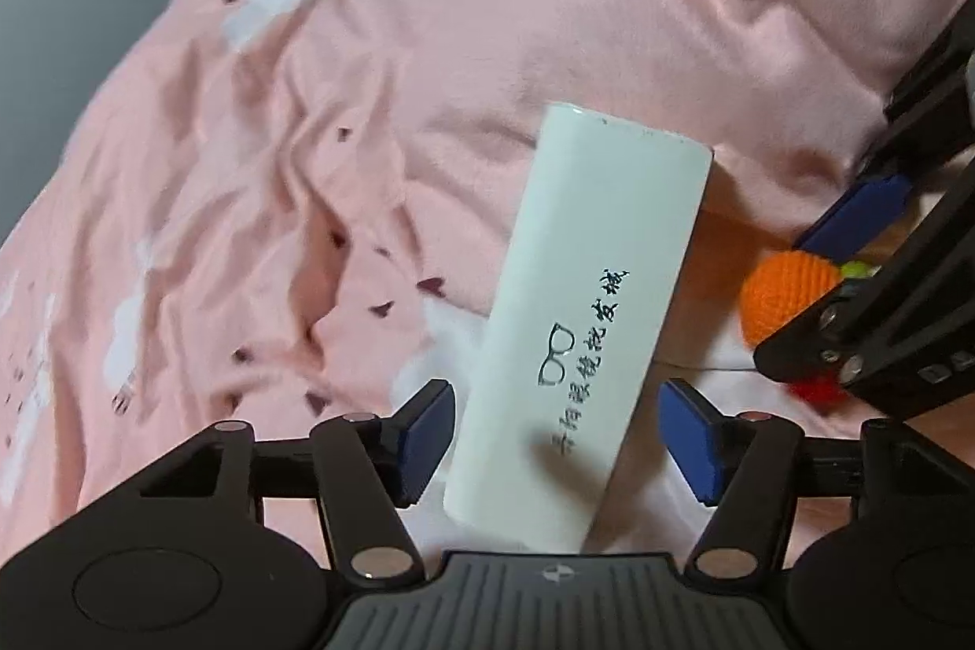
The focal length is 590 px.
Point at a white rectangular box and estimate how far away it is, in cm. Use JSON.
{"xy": [613, 193], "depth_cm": 16.1}
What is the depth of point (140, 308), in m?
0.31
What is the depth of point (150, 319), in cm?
30.2
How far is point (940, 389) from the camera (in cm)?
10.1
